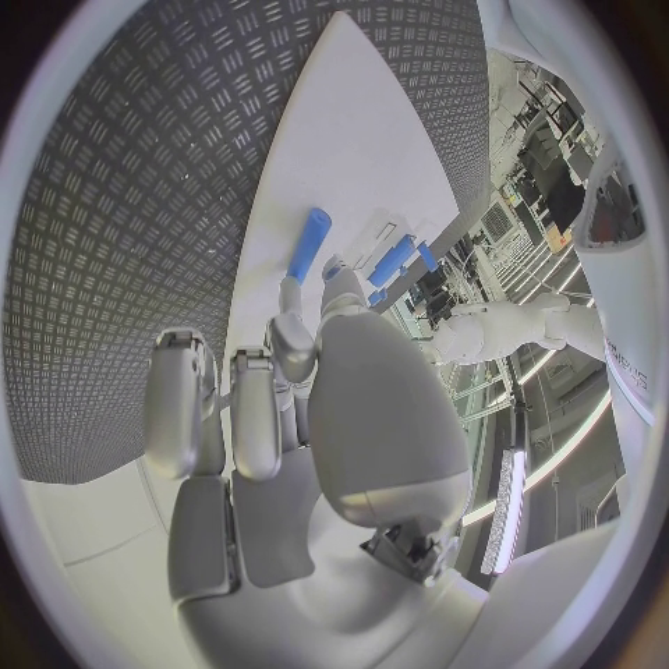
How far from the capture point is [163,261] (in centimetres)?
7.4

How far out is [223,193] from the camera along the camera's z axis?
0.071 metres

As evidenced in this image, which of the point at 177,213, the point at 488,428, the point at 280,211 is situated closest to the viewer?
the point at 177,213

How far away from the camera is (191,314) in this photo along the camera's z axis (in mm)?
117

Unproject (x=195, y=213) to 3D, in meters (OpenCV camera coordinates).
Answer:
(-0.063, -0.046, 0.069)

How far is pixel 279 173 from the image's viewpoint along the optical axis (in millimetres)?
77

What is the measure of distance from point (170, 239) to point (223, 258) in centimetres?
3.6

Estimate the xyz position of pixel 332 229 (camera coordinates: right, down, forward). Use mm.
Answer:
(3, -64, 135)

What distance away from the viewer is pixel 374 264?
21.1 cm

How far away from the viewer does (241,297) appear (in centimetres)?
13.8

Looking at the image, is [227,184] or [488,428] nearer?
[227,184]

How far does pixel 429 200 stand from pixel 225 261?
22.2 centimetres

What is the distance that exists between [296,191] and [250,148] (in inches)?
1.32

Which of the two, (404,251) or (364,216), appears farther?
(404,251)

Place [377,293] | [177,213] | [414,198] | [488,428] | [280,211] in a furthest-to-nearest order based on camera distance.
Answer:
[488,428]
[377,293]
[414,198]
[280,211]
[177,213]

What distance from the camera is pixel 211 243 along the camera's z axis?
0.288 feet

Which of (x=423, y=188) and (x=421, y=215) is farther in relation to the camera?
(x=421, y=215)

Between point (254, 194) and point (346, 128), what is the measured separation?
0.179ft

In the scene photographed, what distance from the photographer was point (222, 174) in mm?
64

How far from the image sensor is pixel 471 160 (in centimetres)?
15.4

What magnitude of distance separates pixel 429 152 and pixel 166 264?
0.197 m

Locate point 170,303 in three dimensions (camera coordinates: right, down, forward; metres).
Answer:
(-0.102, -0.016, 0.096)

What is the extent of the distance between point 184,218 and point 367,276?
0.645ft
